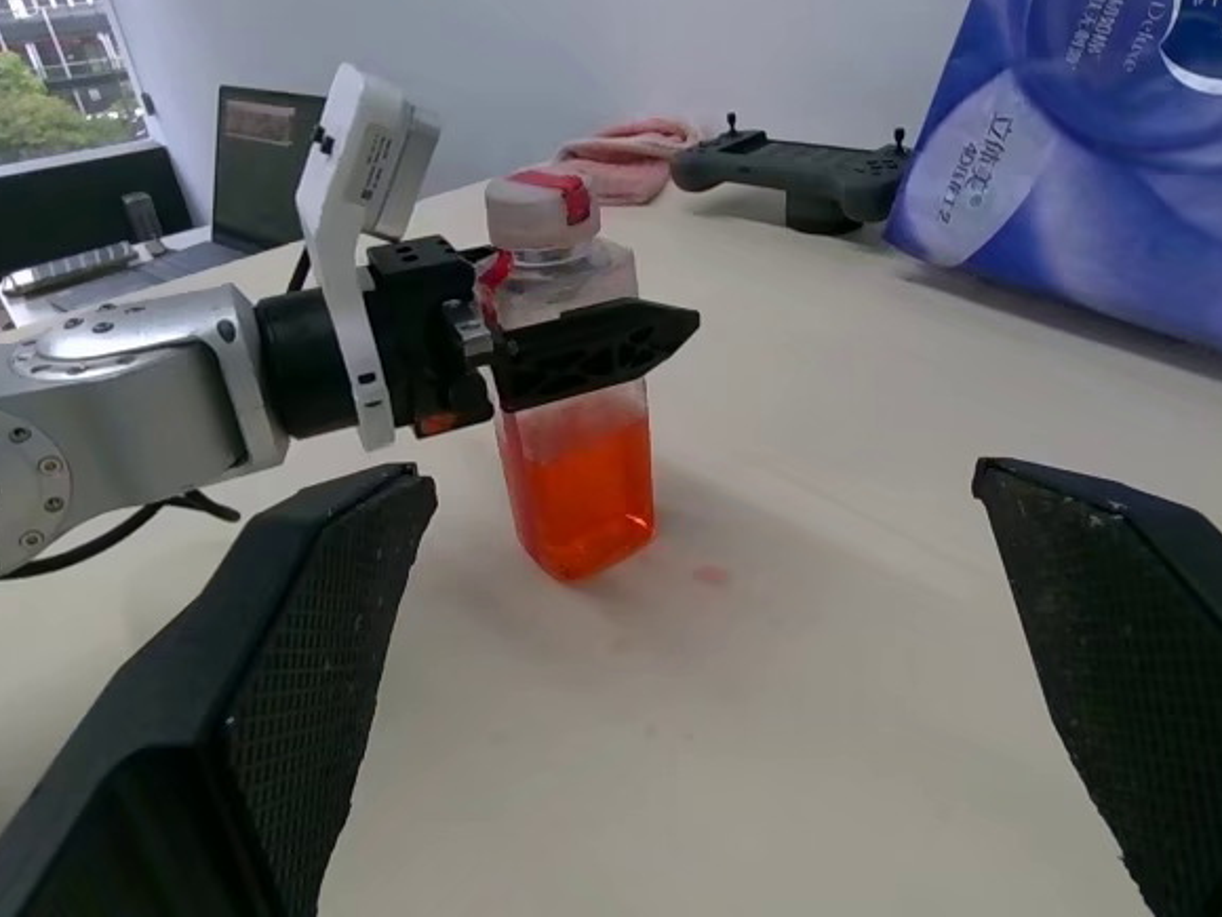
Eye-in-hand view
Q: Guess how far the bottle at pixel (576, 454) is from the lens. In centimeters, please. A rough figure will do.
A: 31
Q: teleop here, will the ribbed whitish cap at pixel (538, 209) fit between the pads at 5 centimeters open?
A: Yes
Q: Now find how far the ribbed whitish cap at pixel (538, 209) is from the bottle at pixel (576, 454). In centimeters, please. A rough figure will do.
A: 9
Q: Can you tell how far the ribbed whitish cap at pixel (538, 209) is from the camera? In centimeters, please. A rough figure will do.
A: 27
